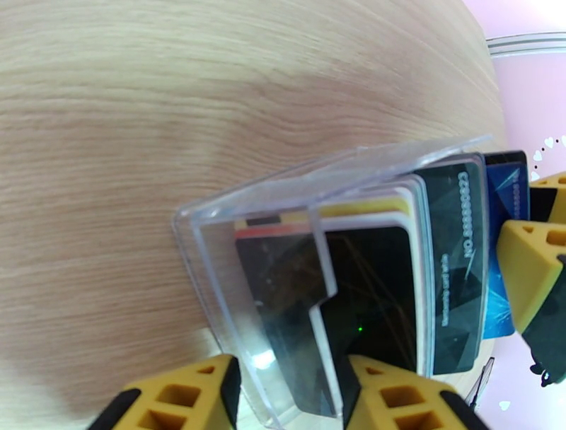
Please state the horizontal and vertical adjustment that aligns the gripper's axis with the blue credit card.
[1] right 8.3 cm, up 5.8 cm
[2] left 8.3 cm, up 5.8 cm
[3] right 8.3 cm, down 5.8 cm
[4] left 8.3 cm, down 5.8 cm
1
From the tips of the fingers, how far forward along the approach axis is the blue credit card?
[1] 1.4 cm
[2] 2.7 cm
2
